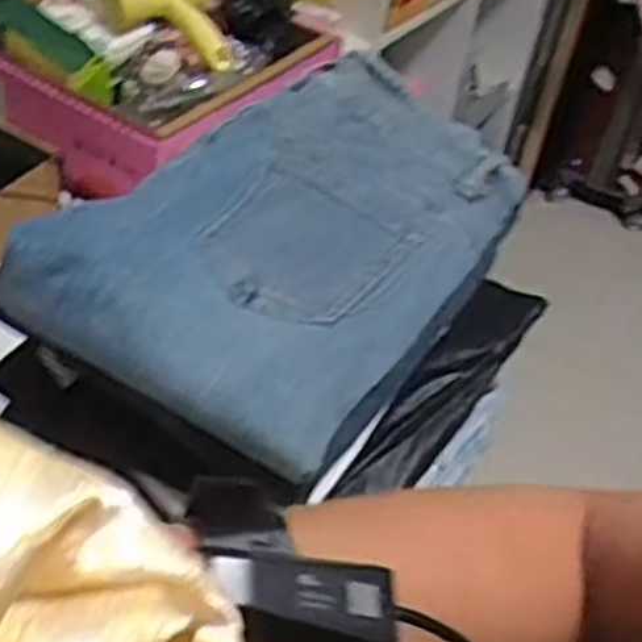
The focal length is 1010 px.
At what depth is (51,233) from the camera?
0.600 m

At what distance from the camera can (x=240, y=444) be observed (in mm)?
570

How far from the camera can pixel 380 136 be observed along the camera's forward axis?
0.728m

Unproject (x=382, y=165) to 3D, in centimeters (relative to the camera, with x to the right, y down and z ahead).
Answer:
(4.1, -10.6, 70.4)

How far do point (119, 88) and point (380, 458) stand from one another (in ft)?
1.799

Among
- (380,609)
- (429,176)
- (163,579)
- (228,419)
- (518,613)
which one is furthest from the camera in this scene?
(429,176)

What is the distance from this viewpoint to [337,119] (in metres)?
0.734

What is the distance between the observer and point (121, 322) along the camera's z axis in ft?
1.901

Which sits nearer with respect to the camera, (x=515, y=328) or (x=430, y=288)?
(x=430, y=288)

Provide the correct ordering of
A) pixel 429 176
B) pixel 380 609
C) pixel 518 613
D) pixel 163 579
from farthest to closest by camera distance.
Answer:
pixel 429 176 → pixel 518 613 → pixel 380 609 → pixel 163 579

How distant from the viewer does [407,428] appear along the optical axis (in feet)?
2.417

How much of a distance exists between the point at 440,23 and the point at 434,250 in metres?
1.218

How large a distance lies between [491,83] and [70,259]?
167.0 centimetres

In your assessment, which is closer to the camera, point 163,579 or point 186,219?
point 163,579

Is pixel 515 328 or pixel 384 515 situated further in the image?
pixel 515 328

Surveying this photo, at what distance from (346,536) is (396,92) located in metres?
0.454

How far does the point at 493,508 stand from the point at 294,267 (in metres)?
0.281

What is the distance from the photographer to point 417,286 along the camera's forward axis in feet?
2.184

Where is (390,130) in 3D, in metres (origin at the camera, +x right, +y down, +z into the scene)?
(0.048, -0.134, 0.733)

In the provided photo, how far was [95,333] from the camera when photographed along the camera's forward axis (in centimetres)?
58.1

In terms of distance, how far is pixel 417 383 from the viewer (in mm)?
761

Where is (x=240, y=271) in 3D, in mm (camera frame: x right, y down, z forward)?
(-51, -30, 627)

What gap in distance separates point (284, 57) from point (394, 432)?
1.753 ft
